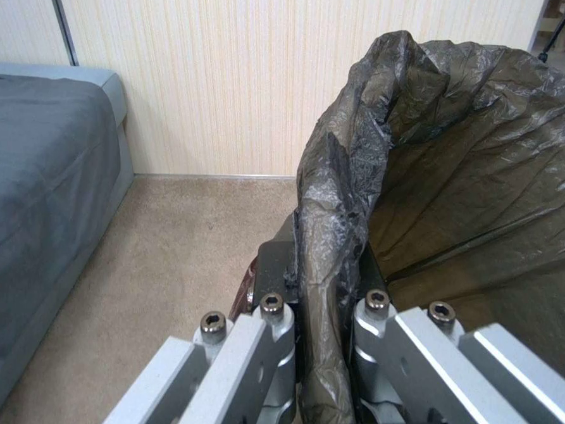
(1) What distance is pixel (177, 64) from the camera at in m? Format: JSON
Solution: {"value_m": 0.907}
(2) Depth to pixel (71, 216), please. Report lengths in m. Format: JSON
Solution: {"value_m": 0.695}
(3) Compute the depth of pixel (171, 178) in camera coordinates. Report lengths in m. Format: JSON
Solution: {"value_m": 1.080}
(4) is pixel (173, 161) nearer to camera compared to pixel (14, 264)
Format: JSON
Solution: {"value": false}
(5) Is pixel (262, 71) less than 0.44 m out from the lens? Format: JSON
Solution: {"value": false}
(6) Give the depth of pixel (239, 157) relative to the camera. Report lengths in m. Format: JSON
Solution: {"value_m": 1.056}
